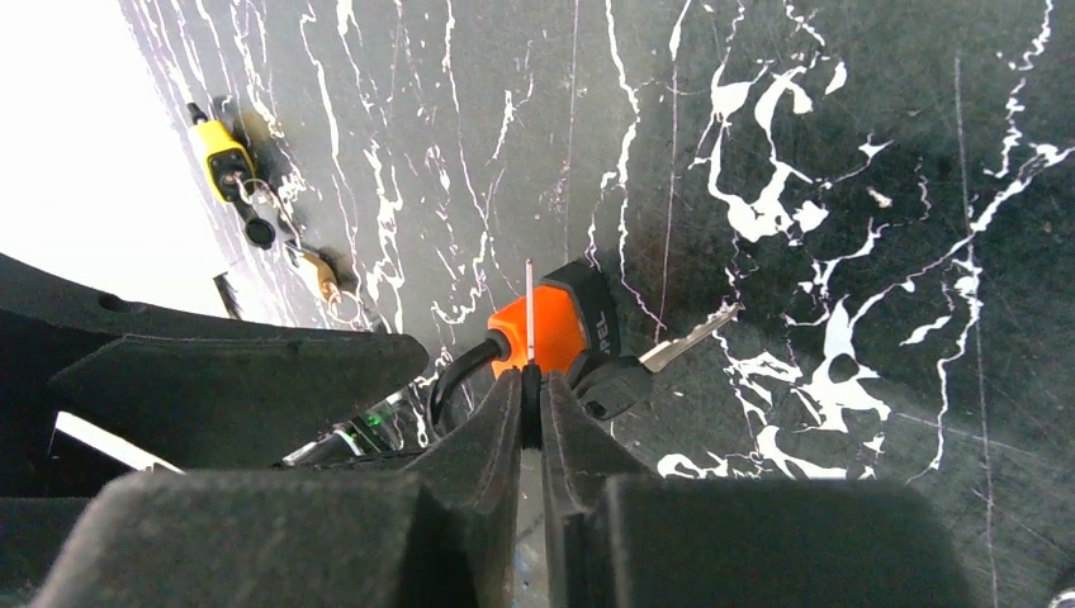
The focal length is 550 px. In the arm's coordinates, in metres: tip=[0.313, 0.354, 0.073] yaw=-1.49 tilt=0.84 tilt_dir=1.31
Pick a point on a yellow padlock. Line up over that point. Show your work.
Yellow padlock: at (228, 162)
Where the gripper would land: (635, 294)
Error right in the image ≈ -0.329 m
Error up in the image ≈ -0.037 m (measured in the arm's xy plane; from this camera angle, the point appears above the landing spot)
Image right, in the arm's axes = (cos(yaw), sin(yaw)) = (cos(-1.49), sin(-1.49)) = (0.081, -0.997)
Image up, in the arm's axes = (-sin(yaw), cos(yaw)) = (0.997, 0.081)
Move = error right · image right + error up · image up = -0.329 · (0.081, -0.997) + (-0.037) · (0.997, 0.081) = (-0.064, 0.325) m
Goal = tip + move = (0.313, 0.354) + (-0.064, 0.325) = (0.249, 0.679) m
Length of the move = √((-0.064)² + 0.325²) = 0.331 m
Lined up before moving (within 0.02 m)? 0.331 ≥ 0.02, so no
